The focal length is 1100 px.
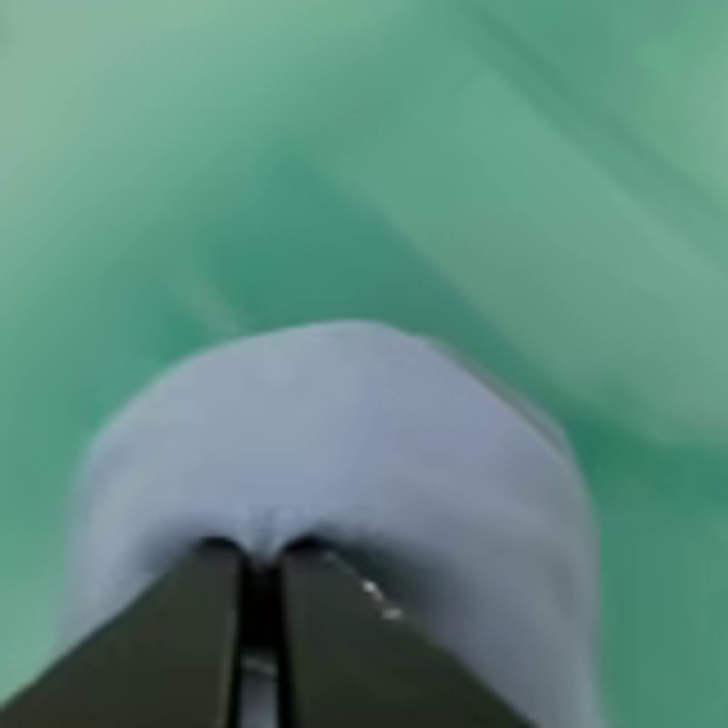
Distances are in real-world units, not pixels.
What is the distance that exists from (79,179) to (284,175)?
0.355 feet

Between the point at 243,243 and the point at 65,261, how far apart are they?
0.092 m

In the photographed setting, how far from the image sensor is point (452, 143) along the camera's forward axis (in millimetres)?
559

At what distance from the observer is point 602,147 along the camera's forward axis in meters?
0.547

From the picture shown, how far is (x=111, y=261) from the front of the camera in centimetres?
54.6

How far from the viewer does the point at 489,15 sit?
0.582 metres

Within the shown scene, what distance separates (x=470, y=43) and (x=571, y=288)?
14.7 centimetres

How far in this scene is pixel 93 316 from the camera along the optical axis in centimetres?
53.6

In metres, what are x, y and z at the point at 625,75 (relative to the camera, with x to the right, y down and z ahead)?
(0.130, -0.144, 0.557)

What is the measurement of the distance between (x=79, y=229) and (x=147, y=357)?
0.270ft

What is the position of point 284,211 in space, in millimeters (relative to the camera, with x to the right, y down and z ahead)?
(-40, -77, 550)

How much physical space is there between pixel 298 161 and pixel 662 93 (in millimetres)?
183

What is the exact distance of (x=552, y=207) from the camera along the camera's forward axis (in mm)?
544

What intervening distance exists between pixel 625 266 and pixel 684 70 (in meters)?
0.108

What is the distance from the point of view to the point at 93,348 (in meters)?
0.530

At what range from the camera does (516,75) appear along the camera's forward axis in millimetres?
570

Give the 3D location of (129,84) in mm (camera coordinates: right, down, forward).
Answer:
(-126, -151, 583)

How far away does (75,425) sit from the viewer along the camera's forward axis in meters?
0.518
